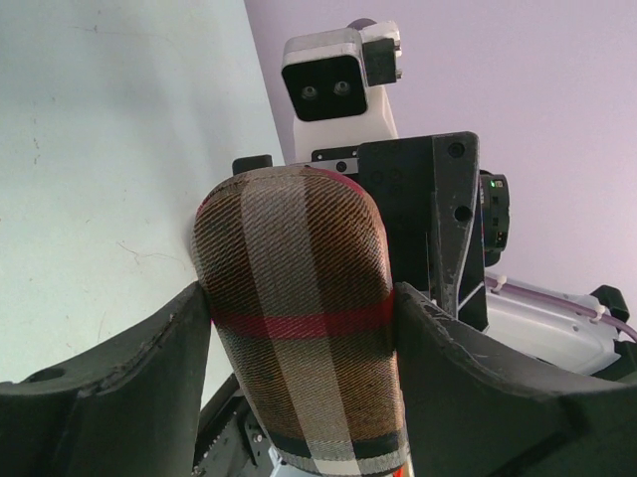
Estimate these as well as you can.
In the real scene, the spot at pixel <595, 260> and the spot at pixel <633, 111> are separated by 24.2 cm, point to point.
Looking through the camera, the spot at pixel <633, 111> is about 64.7 cm away.
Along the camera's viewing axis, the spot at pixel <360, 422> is 14.6 cm out.
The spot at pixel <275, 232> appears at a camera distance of 12.3 cm.
